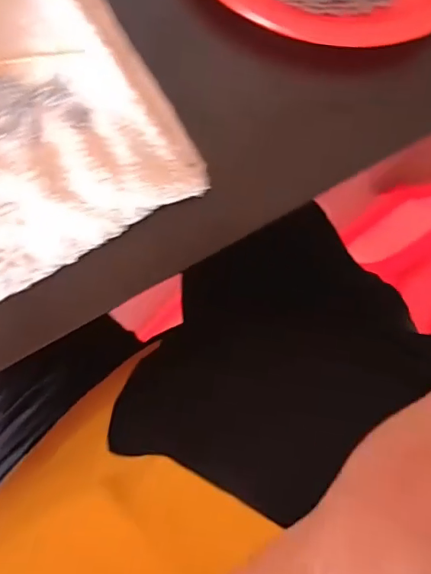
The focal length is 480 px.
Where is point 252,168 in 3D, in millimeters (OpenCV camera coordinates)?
(27, -85, 331)

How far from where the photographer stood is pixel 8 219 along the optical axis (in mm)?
258

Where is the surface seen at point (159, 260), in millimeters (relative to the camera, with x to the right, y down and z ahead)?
(-36, -21, 322)

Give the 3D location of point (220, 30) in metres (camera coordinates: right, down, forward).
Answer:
(0.003, -0.167, 0.292)

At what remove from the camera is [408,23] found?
0.883ft

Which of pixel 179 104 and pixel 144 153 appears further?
pixel 179 104

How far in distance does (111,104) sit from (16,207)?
7.5 centimetres

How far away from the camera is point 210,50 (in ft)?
0.98

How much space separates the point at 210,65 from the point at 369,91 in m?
0.11

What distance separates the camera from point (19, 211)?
0.26 meters

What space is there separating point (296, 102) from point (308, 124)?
0.02 meters

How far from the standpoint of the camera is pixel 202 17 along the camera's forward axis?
0.29 meters

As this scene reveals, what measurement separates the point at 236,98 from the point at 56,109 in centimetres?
11.5

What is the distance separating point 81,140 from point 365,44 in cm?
17.9

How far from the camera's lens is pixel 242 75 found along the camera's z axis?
1.003ft

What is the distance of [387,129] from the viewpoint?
323 millimetres

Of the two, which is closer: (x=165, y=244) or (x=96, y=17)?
(x=96, y=17)

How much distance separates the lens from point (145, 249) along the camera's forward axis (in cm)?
31.6

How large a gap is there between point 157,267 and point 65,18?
0.16 metres

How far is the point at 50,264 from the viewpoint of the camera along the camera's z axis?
27.0 cm
